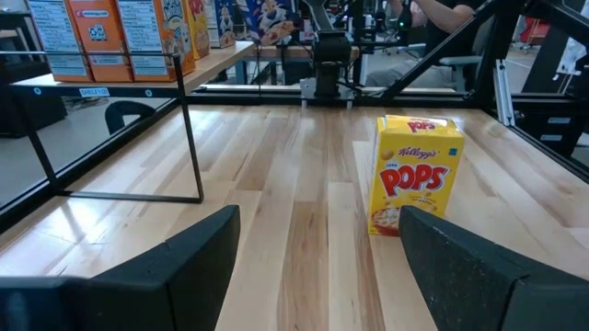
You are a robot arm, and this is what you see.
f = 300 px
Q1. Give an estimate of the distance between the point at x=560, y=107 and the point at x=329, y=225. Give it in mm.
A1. Straight line: 696 mm.

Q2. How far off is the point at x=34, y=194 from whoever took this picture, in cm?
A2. 37.1 cm, roughly.

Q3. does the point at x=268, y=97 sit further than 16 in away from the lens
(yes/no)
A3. Yes

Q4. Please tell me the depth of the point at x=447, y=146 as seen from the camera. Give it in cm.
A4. 26.7 cm, roughly.

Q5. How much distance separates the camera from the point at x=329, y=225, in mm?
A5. It's roughly 343 mm from the lens.

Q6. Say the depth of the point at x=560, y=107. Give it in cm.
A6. About 68.2 cm.

